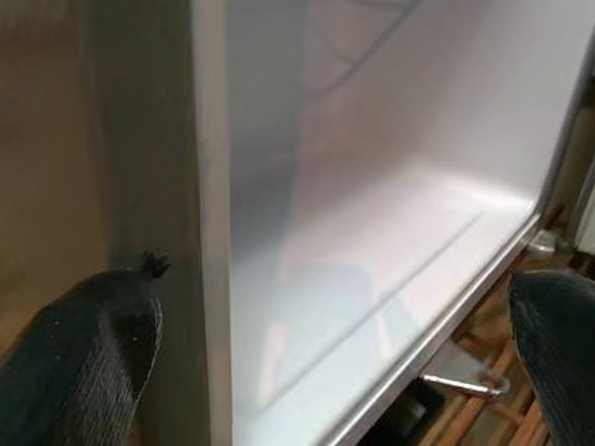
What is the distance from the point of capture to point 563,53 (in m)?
0.404

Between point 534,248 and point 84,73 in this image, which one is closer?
point 84,73

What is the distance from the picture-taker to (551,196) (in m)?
0.456

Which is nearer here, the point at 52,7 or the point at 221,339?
the point at 52,7

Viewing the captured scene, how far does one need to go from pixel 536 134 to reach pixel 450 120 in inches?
2.75

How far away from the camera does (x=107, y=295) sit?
0.082 meters

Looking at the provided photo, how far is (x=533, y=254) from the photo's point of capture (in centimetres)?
47.9

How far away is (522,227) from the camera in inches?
17.62

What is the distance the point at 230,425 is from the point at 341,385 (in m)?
0.131

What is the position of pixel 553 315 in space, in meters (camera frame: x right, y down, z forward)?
(0.039, 0.014, 0.084)

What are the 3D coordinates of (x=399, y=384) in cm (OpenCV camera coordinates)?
(5.7, 9.1, 31.0)

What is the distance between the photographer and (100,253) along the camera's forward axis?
124mm

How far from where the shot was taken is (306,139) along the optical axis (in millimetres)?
504

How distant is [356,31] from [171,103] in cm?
41.4

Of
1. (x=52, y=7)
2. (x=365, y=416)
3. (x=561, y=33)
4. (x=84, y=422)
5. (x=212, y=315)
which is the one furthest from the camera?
(x=561, y=33)

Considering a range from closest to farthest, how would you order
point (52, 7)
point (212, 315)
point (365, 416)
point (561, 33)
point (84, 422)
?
point (84, 422) < point (52, 7) < point (212, 315) < point (365, 416) < point (561, 33)

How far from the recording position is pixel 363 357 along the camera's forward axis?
0.995 ft

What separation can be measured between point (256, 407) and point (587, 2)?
0.349 m

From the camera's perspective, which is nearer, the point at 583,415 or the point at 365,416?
the point at 583,415

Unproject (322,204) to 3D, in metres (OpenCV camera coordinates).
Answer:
(0.020, -0.014, 0.441)

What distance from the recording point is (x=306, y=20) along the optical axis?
456 millimetres

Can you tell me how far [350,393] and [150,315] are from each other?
0.208 meters
